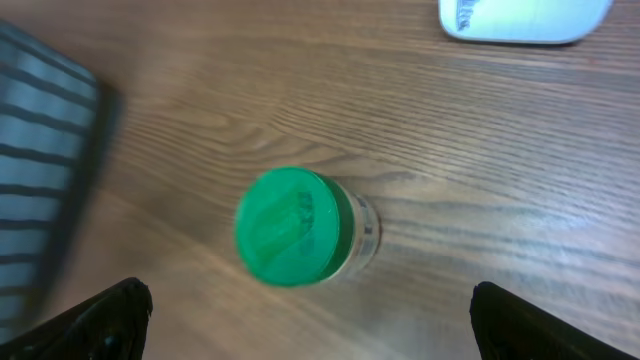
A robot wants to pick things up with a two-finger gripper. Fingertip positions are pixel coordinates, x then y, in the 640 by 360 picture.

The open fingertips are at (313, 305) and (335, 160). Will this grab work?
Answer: Yes

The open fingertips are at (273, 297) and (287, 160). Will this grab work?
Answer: Yes

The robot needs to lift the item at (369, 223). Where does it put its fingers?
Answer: [[302, 300], [317, 160]]

